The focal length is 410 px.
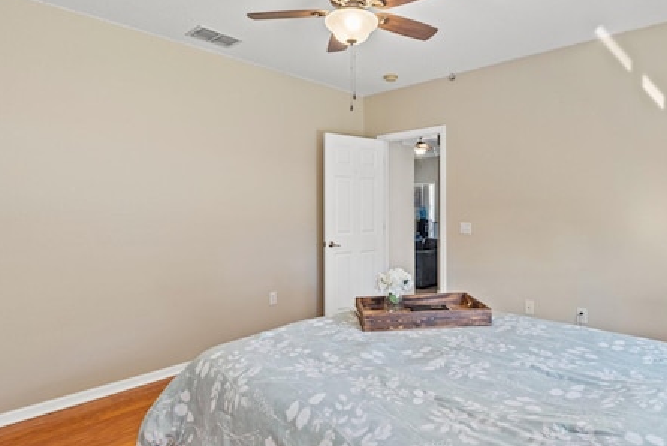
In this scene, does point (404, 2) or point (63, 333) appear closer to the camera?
point (404, 2)

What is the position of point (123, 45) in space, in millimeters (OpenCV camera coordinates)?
(-1503, -1294, 3123)

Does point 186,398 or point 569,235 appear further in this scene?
point 569,235

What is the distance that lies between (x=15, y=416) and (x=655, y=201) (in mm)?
4426

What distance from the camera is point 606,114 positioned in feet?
9.59

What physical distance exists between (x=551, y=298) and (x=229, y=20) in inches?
128

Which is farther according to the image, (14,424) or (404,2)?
(14,424)

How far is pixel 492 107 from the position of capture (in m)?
3.62

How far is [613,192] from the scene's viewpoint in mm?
2909

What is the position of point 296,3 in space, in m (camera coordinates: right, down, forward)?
(-0.22, -1.38, 2.58)

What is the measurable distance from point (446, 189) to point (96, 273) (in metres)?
3.00

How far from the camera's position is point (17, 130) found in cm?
276

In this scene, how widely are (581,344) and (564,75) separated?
2354mm

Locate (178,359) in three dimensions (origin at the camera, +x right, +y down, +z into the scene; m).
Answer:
(-1.20, 1.08, 3.47)

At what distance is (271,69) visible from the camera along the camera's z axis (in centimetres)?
392

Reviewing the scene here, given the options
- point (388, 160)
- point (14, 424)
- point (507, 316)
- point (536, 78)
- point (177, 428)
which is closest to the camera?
point (177, 428)

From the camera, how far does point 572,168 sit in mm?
3131

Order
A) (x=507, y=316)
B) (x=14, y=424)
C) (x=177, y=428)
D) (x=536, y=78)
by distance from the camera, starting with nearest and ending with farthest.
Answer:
1. (x=177, y=428)
2. (x=507, y=316)
3. (x=14, y=424)
4. (x=536, y=78)

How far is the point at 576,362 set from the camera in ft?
5.11

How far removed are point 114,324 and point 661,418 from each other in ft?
10.6

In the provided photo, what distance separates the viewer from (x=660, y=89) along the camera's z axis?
266 cm

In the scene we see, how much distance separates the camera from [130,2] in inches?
107

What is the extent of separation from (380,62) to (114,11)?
6.61ft
